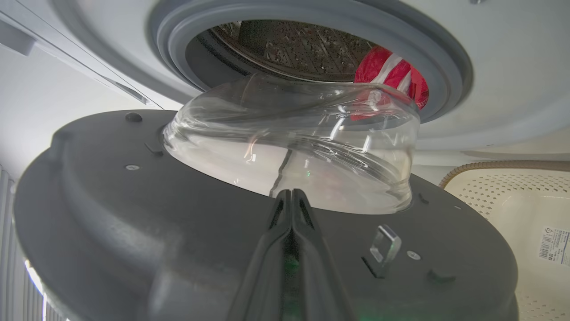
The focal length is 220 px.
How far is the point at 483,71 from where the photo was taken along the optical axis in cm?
13.1

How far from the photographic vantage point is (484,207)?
37.4 centimetres

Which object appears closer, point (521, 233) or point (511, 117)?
point (511, 117)

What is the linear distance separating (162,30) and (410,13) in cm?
17.4

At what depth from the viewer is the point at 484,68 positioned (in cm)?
12.9

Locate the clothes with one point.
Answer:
(384,67)

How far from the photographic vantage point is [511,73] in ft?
0.413

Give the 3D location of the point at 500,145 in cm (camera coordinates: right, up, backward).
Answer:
(28.0, 1.9, -26.6)

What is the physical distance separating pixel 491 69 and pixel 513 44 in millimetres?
28

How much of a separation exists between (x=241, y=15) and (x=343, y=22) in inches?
2.45

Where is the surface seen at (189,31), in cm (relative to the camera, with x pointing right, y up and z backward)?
(-7.0, 9.7, -16.1)

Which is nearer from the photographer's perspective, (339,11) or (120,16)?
(339,11)

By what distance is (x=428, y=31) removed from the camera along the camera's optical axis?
4.30 inches

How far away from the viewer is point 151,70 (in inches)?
10.09

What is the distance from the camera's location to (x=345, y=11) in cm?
10.8

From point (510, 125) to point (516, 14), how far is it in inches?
6.75

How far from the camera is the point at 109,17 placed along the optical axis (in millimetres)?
159
